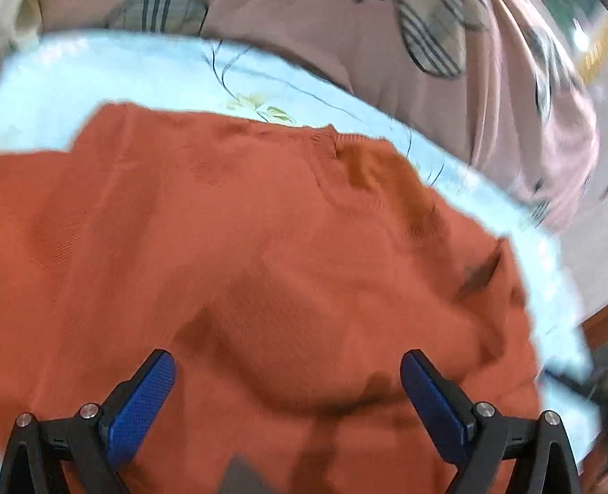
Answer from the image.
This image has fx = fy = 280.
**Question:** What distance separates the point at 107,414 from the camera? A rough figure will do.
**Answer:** 2 inches

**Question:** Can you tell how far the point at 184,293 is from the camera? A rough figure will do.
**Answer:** 5 inches

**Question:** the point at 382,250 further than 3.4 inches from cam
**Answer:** yes

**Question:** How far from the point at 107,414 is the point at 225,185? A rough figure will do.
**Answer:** 5 inches

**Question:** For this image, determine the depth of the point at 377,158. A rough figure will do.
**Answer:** 9 inches

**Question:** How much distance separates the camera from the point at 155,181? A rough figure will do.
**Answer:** 5 inches

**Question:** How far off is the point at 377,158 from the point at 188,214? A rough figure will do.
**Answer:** 7 inches

